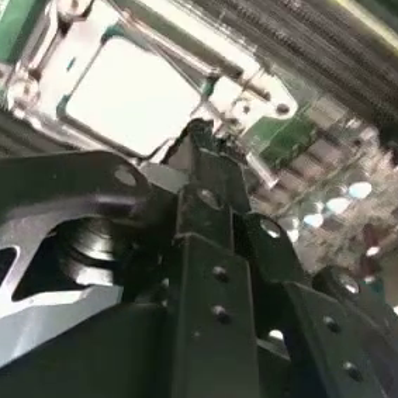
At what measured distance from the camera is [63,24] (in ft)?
0.610

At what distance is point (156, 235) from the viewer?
4.44 inches

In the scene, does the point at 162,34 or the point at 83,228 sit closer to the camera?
the point at 83,228

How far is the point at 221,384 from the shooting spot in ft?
0.226

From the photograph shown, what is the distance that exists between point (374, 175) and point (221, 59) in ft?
0.259

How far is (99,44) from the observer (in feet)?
0.611

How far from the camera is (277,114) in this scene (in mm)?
205

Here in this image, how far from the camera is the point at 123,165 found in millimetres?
111

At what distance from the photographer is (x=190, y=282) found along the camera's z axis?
0.085 meters

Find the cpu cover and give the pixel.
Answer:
(141, 10)

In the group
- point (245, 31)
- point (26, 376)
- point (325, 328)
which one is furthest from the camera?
point (245, 31)

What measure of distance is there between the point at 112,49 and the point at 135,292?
104 mm

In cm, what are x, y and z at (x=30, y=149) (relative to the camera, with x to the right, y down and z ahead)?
(-7.3, -2.1, 23.8)

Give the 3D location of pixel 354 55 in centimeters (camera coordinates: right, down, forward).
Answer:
(5.0, -4.6, 18.2)

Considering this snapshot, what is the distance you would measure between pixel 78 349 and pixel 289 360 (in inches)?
1.39

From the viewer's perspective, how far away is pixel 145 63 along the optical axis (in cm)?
18.8

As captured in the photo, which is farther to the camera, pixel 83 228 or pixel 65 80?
pixel 65 80
